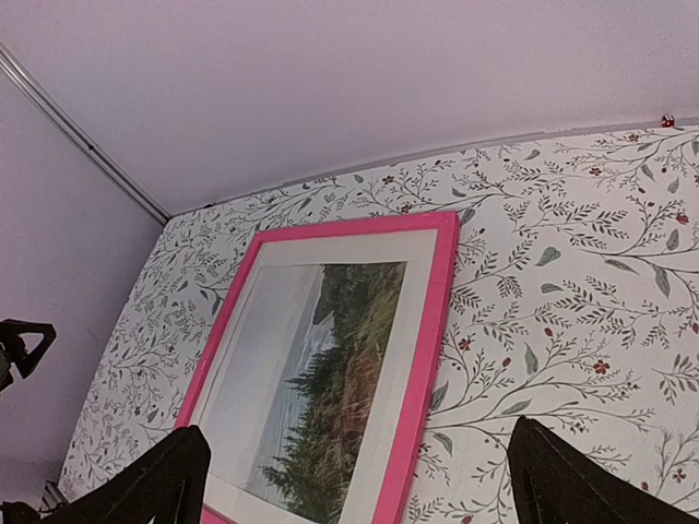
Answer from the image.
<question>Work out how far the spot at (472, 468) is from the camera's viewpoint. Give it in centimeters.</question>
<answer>Its depth is about 28.0 cm.</answer>
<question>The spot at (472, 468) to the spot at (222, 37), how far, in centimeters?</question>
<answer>My estimate is 62.0 cm.</answer>
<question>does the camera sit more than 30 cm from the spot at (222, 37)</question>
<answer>yes</answer>
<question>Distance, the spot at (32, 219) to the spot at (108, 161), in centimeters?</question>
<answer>The distance is about 24.0 cm.</answer>
